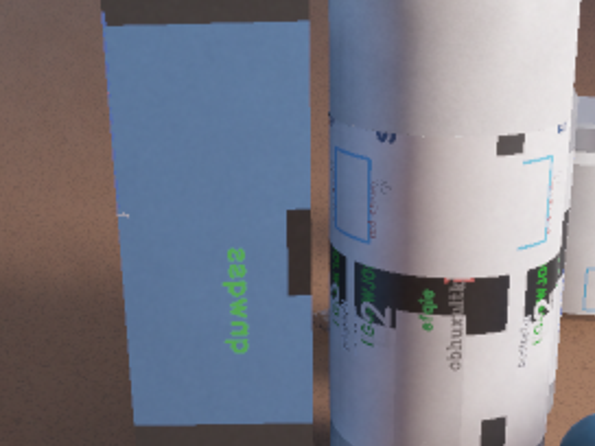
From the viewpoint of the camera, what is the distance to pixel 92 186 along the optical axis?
0.760 metres

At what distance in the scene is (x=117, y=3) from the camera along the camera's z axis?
235 millimetres

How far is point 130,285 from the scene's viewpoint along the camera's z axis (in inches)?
10.25

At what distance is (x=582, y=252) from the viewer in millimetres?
479

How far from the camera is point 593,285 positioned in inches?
19.02

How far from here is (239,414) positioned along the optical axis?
27.4 cm

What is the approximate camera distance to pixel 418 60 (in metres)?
0.254
